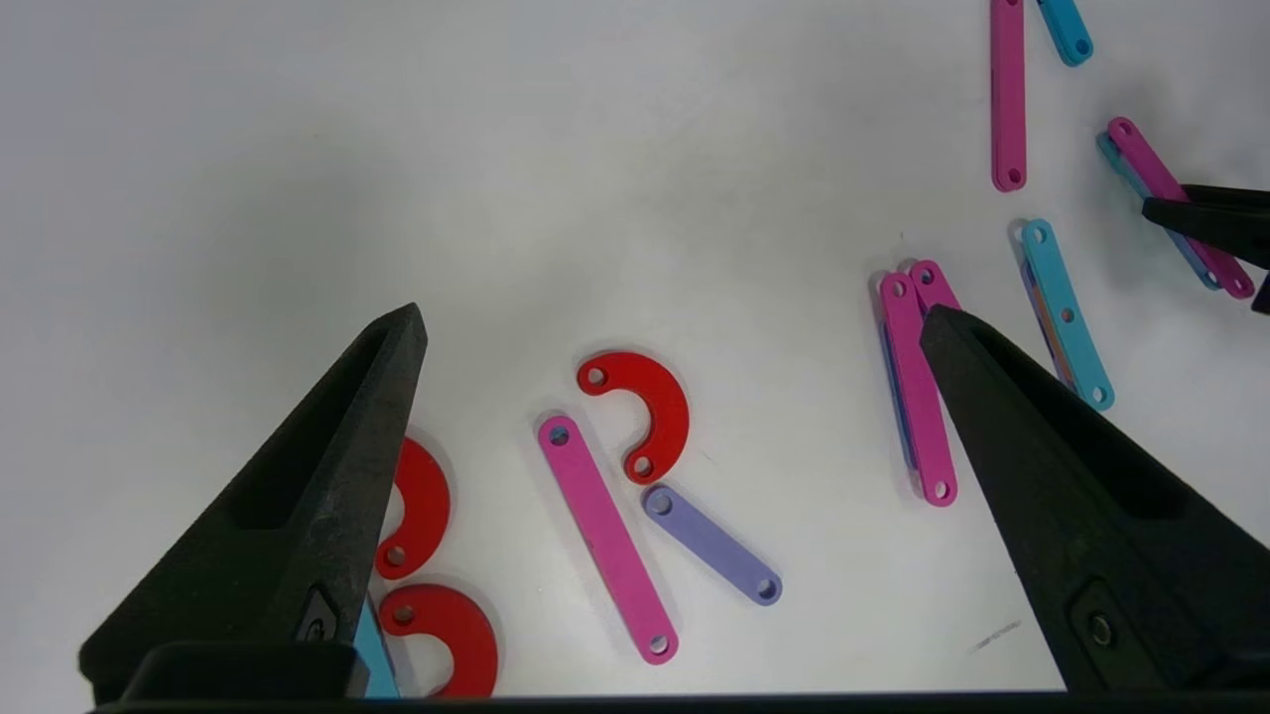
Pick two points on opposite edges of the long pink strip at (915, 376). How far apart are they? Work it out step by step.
Real size ≈ 13.1 cm
Edges: (894, 272), (942, 506)
Size in the image = √((942 - 894)² + (506 - 272)²) = 239 px
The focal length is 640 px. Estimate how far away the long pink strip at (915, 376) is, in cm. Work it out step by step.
Depth = focal length · real size / size in the image = 640 · 13.1 / 239 = 35.1 cm
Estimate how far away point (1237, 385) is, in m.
0.41
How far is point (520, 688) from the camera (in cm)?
30.5
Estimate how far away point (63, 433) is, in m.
0.28
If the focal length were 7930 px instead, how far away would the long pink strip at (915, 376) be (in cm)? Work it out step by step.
Depth = focal length · real size / size in the image = 7930 · 13.1 / 239 = 434.7 cm
